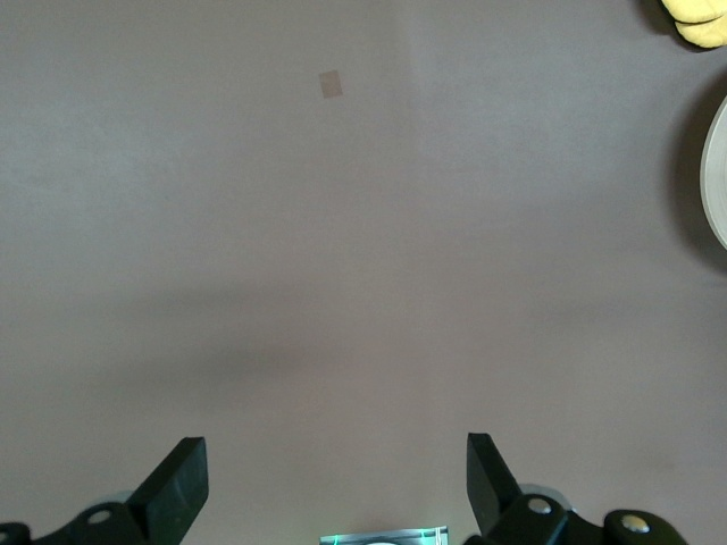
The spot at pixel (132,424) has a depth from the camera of 24.5 in.
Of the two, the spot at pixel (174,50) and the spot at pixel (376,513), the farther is the spot at pixel (376,513).
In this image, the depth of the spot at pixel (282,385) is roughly 24.0 in.
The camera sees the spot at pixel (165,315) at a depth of 23.2 in.
